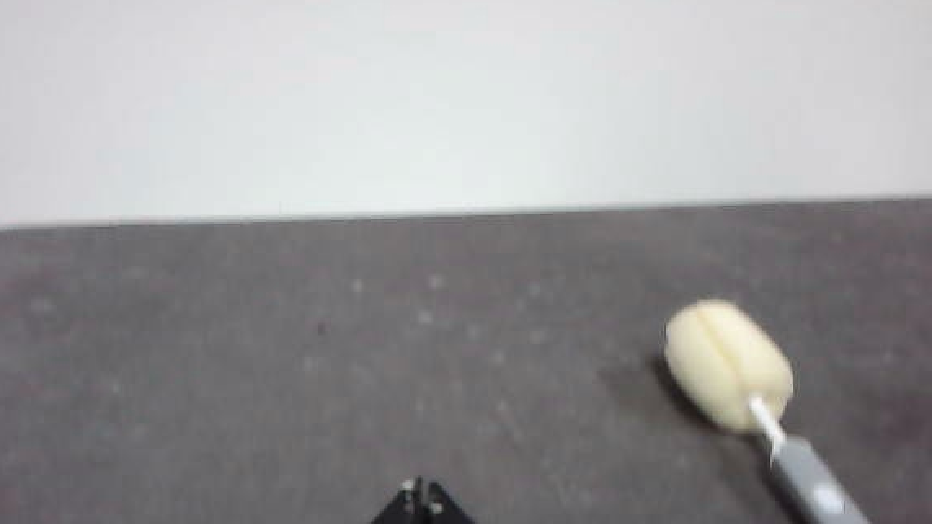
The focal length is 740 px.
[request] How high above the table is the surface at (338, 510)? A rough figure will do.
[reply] 0.00 m
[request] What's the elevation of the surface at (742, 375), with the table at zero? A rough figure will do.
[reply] 0.04 m
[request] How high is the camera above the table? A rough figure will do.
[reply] 0.22 m
